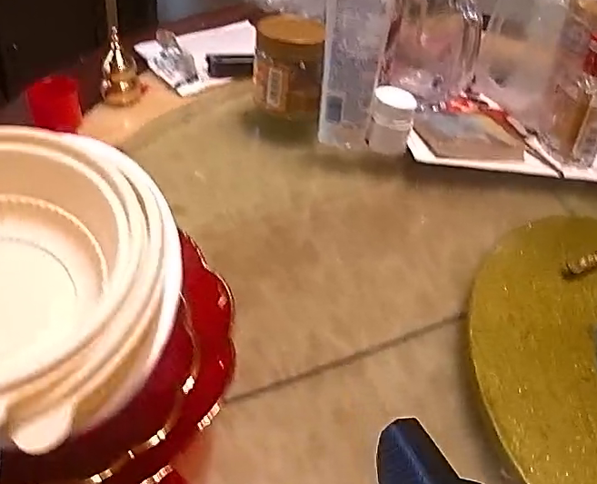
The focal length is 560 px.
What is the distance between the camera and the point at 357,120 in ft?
1.528

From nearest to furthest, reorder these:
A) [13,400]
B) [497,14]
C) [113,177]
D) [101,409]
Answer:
[13,400] < [101,409] < [113,177] < [497,14]

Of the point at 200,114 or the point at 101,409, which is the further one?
the point at 200,114

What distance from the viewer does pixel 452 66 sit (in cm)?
51.0

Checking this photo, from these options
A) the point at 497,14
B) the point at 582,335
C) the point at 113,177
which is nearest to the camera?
the point at 113,177

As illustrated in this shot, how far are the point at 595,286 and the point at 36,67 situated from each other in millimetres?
1402

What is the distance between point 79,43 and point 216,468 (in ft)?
4.936

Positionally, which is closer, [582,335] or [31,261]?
[31,261]

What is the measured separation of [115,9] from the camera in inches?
64.20

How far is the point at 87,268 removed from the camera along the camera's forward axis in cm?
23.6

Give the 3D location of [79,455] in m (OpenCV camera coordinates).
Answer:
(-0.090, 0.090, 0.210)

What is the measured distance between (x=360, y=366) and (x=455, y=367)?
2.63 inches

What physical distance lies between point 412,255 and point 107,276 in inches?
10.61

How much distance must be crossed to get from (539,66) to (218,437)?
0.460 metres

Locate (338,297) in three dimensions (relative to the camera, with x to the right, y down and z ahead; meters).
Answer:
(0.028, 0.038, 0.393)

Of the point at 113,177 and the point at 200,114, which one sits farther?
the point at 200,114

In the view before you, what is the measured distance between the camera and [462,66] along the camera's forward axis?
0.494 metres

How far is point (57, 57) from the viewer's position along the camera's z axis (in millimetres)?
1408

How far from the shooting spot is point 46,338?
213mm

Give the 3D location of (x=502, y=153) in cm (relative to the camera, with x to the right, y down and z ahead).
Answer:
(19.5, -8.5, 50.3)

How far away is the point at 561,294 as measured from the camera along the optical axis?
392mm

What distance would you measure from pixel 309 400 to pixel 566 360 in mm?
181

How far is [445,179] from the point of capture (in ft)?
1.696
